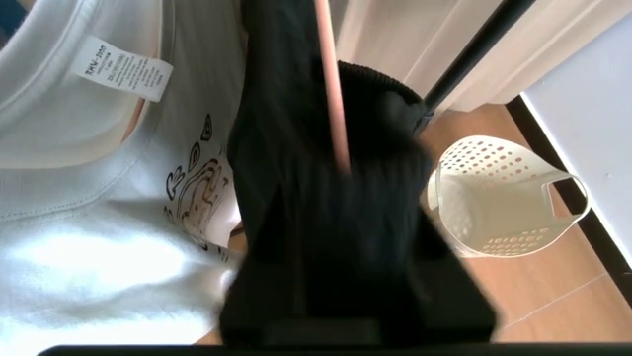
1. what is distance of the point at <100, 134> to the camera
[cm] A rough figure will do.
Approximately 18 cm.
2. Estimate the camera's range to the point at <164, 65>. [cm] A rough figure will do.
Approximately 19 cm.
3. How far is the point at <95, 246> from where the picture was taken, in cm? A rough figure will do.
Approximately 19 cm.
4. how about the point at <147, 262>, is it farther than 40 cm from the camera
No.
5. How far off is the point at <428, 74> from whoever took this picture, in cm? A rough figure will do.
Approximately 80 cm.
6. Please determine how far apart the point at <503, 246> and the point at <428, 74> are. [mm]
Approximately 663 mm.
